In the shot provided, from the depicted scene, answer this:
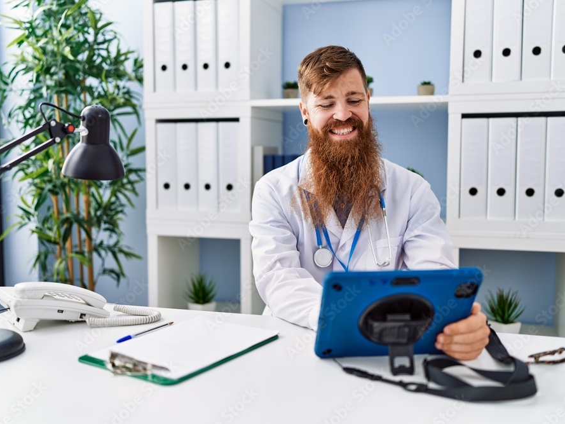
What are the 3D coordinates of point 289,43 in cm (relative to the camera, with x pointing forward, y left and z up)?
(268, -3, 82)

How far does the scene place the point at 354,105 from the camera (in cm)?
178

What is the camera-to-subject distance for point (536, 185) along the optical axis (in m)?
2.14

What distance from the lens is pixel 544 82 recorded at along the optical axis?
2089mm

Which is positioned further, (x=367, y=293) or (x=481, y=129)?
(x=481, y=129)

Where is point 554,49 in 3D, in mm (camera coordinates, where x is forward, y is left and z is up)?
(2076, -1015, 605)

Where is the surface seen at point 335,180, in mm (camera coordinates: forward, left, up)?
(1809, -172, 102)

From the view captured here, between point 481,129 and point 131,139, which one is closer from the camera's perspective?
point 481,129

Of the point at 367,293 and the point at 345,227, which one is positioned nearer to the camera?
the point at 367,293

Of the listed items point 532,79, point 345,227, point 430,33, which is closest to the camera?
point 345,227

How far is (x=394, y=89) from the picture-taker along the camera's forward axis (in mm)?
2572

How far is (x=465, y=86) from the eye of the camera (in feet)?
7.11

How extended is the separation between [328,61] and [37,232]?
1695 mm

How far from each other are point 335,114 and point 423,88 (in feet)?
2.31

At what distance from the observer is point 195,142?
8.04ft

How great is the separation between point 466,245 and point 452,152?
37cm

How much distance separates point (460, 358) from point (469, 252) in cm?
161

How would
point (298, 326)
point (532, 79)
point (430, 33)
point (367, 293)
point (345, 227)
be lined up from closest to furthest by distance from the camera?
point (367, 293), point (298, 326), point (345, 227), point (532, 79), point (430, 33)

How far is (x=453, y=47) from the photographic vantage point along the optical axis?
2.16 metres

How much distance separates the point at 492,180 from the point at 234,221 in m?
1.08

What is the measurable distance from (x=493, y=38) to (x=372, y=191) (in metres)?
0.87

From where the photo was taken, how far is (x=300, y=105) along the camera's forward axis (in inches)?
75.8

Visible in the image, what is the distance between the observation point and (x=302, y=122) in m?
2.75
